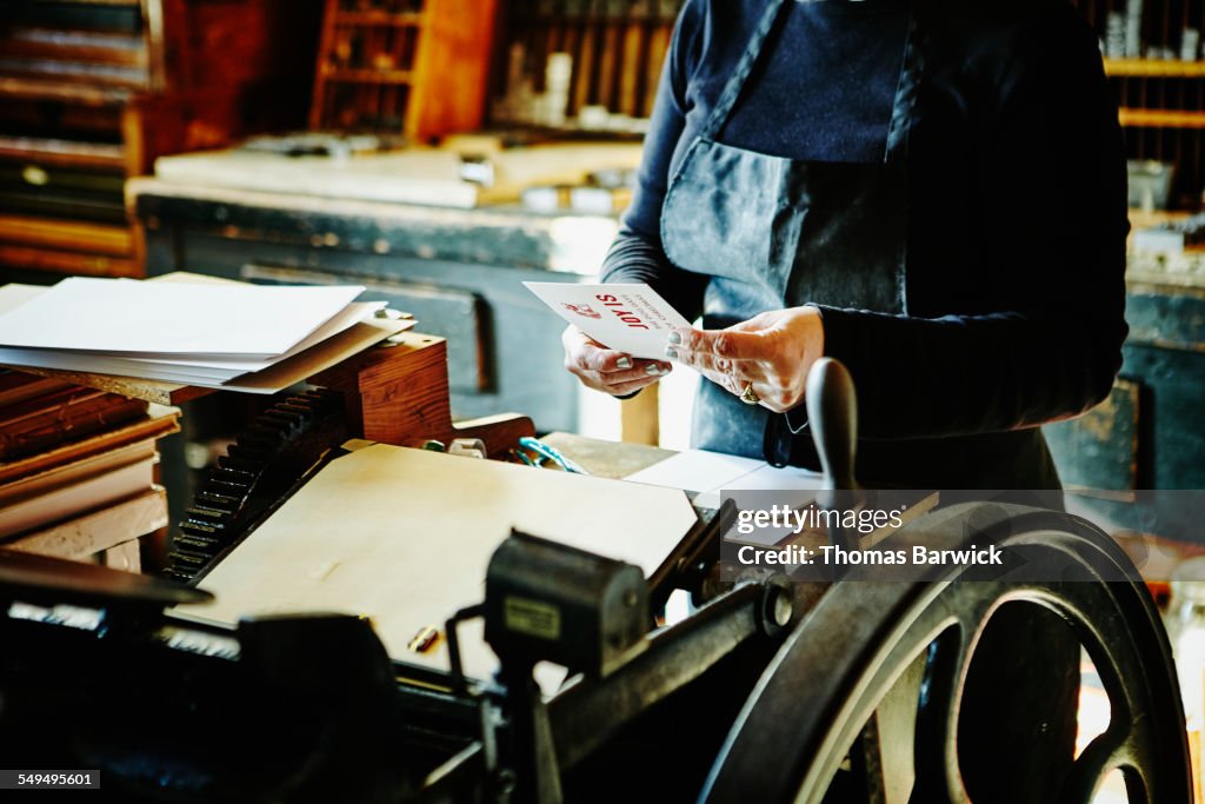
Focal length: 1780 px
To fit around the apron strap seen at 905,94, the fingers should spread 0.02 meters.
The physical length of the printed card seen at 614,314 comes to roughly 0.16 meters.
